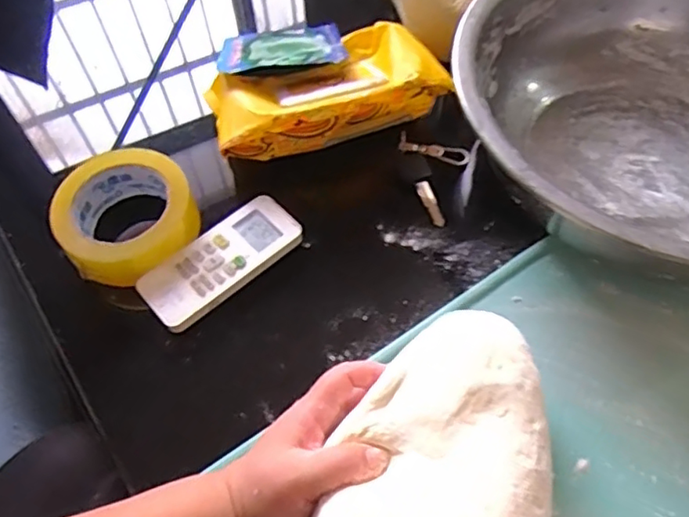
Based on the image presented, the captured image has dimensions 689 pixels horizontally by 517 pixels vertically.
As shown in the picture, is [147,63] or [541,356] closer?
[541,356]

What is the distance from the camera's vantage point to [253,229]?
1.627 feet

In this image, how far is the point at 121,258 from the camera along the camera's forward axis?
0.472 m

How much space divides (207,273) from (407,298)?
0.520 feet

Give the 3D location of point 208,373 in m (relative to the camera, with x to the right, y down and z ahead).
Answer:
(-0.103, 0.087, 0.456)

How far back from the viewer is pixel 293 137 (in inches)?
20.29

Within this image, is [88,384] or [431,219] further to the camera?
[431,219]

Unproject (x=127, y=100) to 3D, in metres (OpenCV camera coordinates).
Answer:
(-0.973, -0.706, 2.698)

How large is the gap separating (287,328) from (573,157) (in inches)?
11.71

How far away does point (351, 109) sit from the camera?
1.663 feet

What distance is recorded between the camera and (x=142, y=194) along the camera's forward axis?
1.786ft

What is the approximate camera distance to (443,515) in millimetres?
300

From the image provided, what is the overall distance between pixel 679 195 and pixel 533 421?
28.8 cm

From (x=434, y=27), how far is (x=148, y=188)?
0.317 m

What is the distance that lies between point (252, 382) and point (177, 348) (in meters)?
0.065

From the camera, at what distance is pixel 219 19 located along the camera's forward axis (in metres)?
2.462

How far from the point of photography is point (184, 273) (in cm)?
47.3

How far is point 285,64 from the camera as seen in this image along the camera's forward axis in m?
0.521

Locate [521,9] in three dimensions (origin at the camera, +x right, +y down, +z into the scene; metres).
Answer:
(0.159, -0.223, 0.542)

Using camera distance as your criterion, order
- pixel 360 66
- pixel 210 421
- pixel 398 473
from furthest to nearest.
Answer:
pixel 360 66, pixel 210 421, pixel 398 473

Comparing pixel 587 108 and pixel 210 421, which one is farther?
pixel 587 108

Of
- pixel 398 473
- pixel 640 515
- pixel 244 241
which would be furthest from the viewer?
pixel 244 241

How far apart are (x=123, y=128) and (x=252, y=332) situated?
250.5 centimetres
